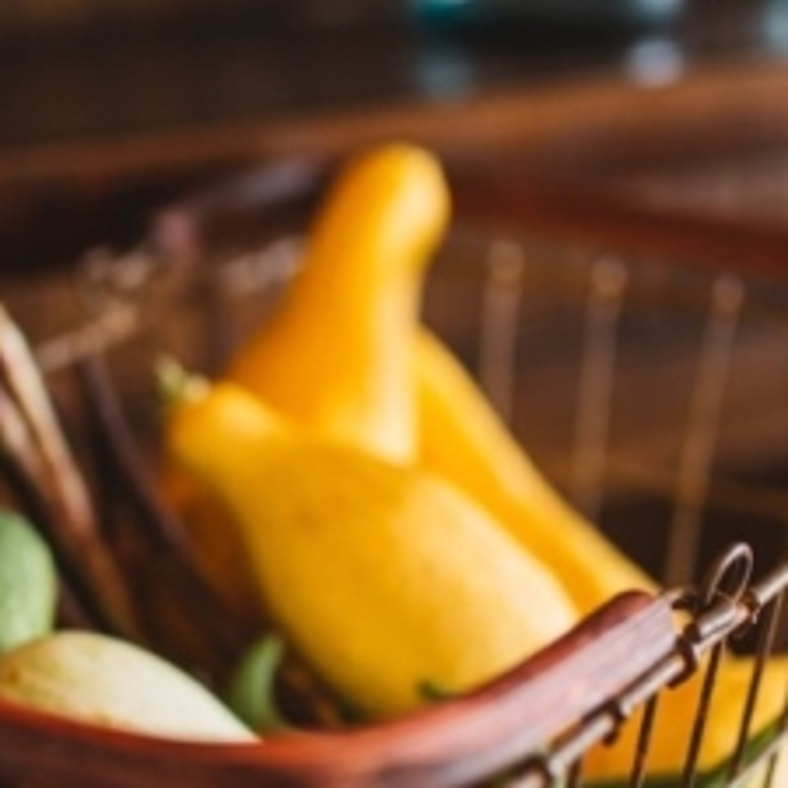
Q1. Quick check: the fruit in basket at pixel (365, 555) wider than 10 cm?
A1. No.

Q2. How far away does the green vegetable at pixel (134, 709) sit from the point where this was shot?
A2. 96.7 cm.

